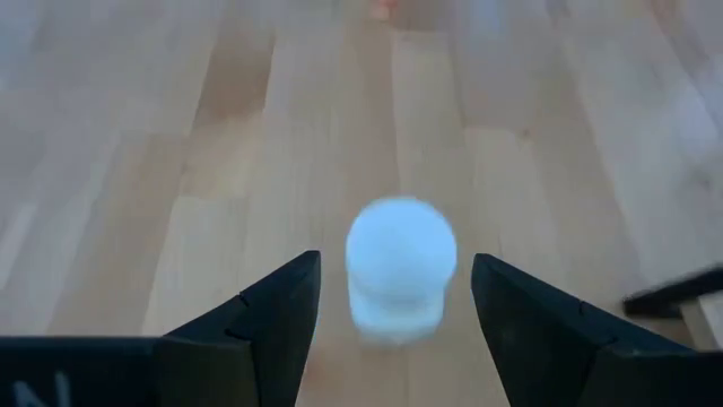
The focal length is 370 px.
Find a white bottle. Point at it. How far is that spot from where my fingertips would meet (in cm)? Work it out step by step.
Where the fingertips would meet: at (398, 270), depth ≈ 11.0 cm
White bottle: at (400, 267), depth ≈ 12.1 cm
Ahead = object depth - fingertip depth = 12.1 - 11.0 = 1.1 cm
Right of the fingertips ≈ 0.2 cm
Down from the fingertips ≈ 0.1 cm
Total distance = √(ahead² + right² + down²) = √(1.1² + 0.2² + 0.1²) = 1.1 cm
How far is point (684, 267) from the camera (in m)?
0.214
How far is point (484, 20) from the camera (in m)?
0.311
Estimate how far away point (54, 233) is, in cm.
21.4
